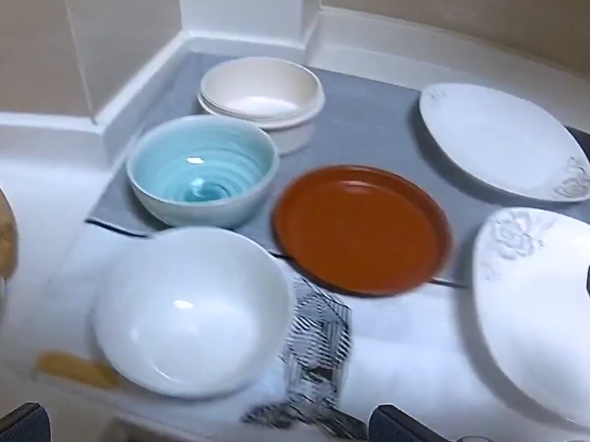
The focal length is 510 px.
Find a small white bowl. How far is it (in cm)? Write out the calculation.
Location: (195, 309)
Edge pixels: (102, 289), (287, 335)
Size in pixels = √((287 − 102)² + (335 − 289)²) = 191 px
Real size ≈ 12.1 cm
Depth = focal length × real size ÷ size in pixels = 510 × 12.1 ÷ 191 = 32.3 cm
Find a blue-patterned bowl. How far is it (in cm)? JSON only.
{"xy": [199, 170], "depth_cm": 45.0}
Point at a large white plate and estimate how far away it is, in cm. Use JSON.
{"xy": [498, 137], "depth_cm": 49.7}
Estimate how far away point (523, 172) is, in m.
0.461
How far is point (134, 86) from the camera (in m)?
0.494
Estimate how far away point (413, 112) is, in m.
0.527
